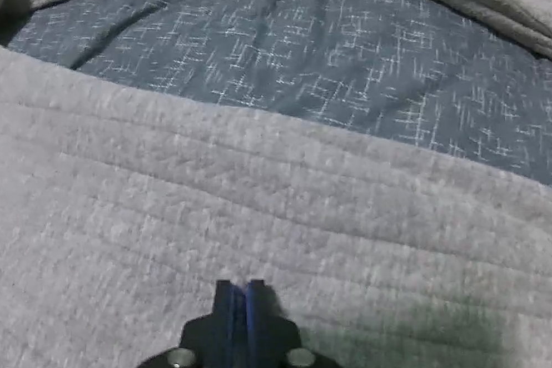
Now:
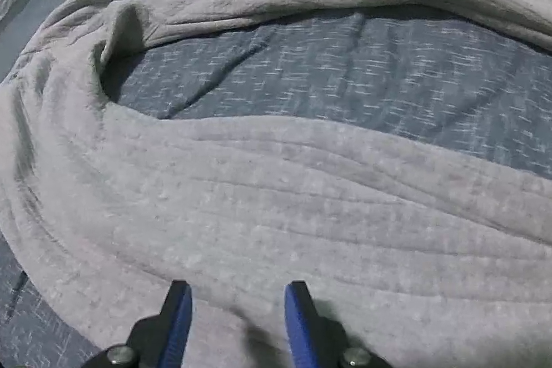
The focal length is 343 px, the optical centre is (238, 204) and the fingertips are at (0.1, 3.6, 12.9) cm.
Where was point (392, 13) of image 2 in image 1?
out of view
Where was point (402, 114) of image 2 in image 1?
[325, 97]
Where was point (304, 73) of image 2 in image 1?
[203, 38]
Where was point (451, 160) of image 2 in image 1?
[395, 146]
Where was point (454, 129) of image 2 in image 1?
[394, 119]
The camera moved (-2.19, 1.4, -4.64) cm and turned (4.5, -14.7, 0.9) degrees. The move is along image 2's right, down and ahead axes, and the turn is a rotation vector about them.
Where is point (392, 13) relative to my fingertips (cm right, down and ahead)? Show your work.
Match in image 1: out of view, so can't triangulate
Estimated depth ≈ 21.8 cm
Right of the camera ≈ 12.0 cm
Down from the camera ≈ -14.9 cm
From the fingertips = (right, down, depth) - fingertips = (12.0, -14.9, 21.8) - (0.1, 3.6, 12.9) = (11.9, -18.5, 8.9) cm
Would the fingertips close on that exact spot? no
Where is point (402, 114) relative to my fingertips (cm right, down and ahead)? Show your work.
Match in image 1: (325, 97)
Lens distortion: too large to triangulate
Estimated depth ≈ 18.1 cm
Right of the camera ≈ 9.7 cm
Down from the camera ≈ -5.3 cm
From the fingertips = (right, down, depth) - fingertips = (9.7, -5.3, 18.1) - (0.1, 3.6, 12.9) = (9.6, -8.9, 5.2) cm
Would the fingertips close on that exact spot? no
